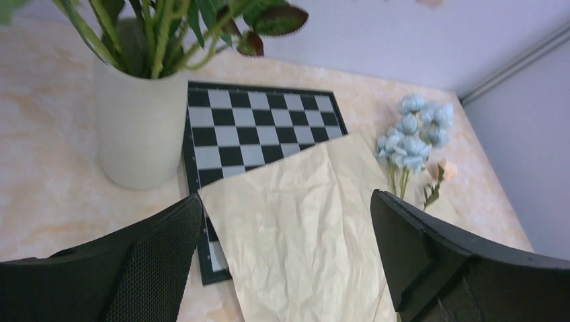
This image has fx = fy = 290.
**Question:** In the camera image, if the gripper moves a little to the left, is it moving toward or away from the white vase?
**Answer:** Toward.

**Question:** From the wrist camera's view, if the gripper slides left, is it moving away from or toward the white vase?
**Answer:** Toward.

